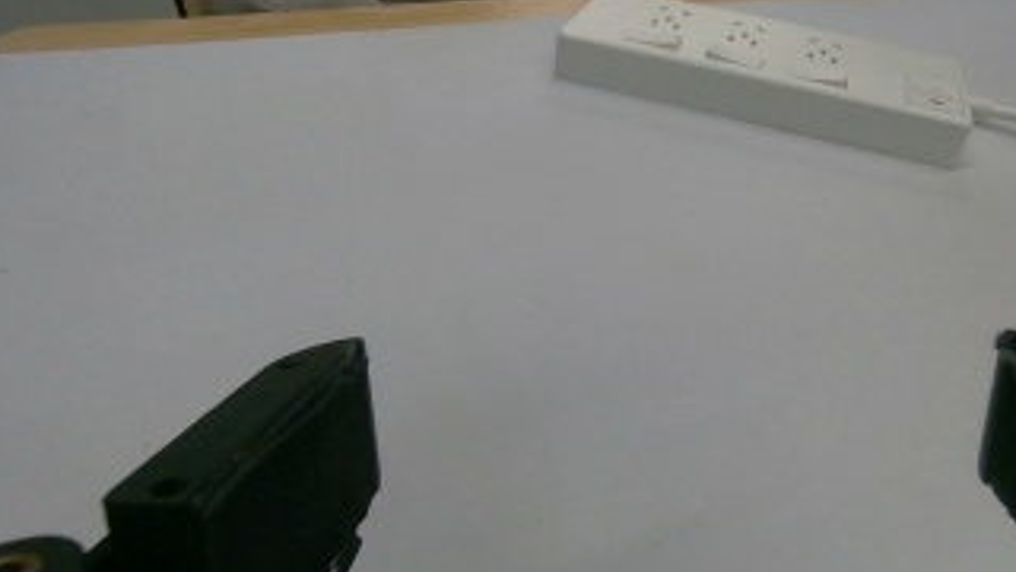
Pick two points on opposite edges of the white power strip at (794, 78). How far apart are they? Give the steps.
True size ≈ 21.0 cm
Opposite edges: (563, 27), (969, 117)
Apparent size = √((969 - 563)² + (117 - 27)²) = 416 px
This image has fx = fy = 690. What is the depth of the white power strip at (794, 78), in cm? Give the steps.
Distance = focal length × true size / apparent size = 690 × 21.0 / 416 = 34.8 cm
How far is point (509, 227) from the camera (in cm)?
27.4
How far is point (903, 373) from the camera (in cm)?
23.4
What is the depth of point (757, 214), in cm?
29.7
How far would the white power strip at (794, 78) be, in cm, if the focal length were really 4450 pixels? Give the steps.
Distance = focal length × true size / apparent size = 4450 × 21.0 / 416 = 224.6 cm
